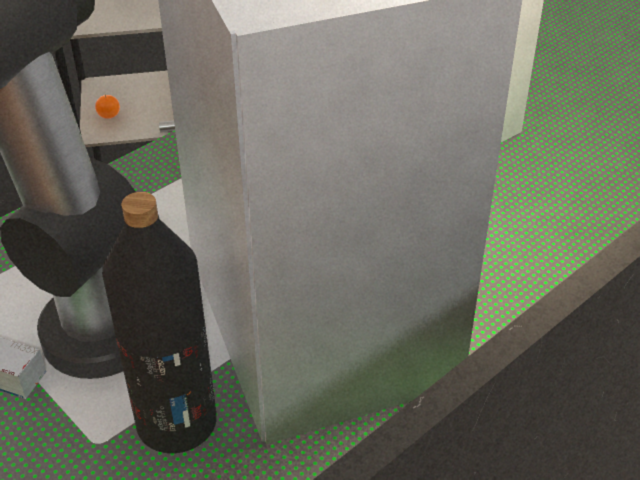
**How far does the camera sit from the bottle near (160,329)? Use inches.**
35.0

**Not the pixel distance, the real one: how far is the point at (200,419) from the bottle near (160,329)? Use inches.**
6.1

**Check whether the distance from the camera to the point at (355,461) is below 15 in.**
No.

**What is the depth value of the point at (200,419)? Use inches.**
39.5

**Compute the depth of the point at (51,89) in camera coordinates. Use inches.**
35.7

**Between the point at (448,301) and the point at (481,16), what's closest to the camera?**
point at (481,16)

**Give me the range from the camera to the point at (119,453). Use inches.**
40.2

